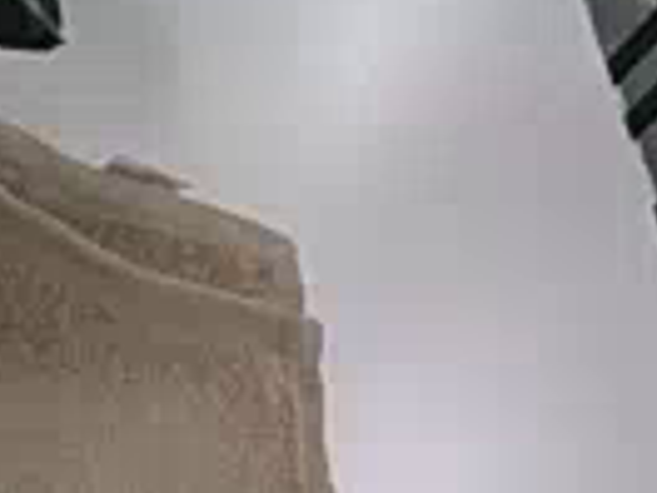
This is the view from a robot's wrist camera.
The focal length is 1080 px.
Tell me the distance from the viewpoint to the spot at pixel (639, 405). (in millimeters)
It's 495 millimeters away.
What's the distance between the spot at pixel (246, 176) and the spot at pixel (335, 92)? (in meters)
Just about 0.101 meters.
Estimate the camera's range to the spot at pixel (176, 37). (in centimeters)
About 49.1 centimeters.
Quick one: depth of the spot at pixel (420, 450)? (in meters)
Roughly 0.400 meters from the viewpoint.
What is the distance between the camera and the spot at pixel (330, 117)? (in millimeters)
Roughly 517 millimeters.
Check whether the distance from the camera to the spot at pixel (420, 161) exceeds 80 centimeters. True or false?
False
